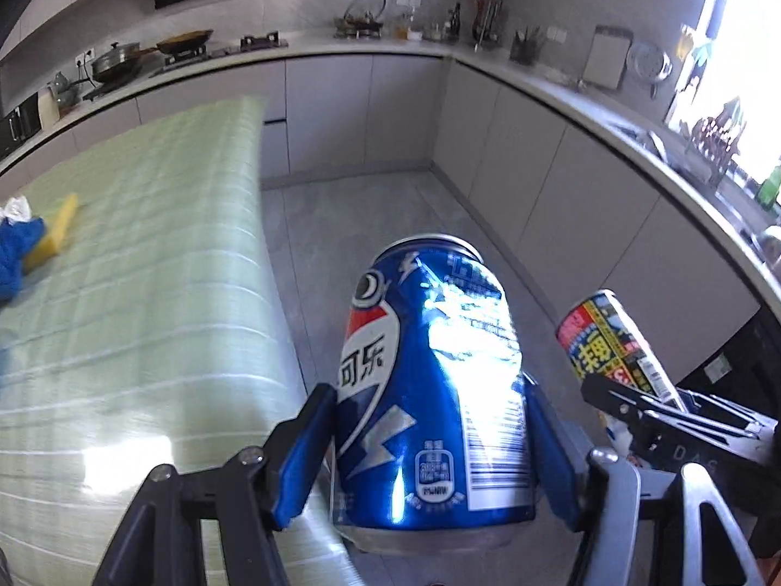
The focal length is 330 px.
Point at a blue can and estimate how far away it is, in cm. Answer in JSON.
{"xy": [430, 457], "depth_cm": 7.8}
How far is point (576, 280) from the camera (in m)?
1.151
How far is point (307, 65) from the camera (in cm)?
118.9
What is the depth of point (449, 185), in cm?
183.5
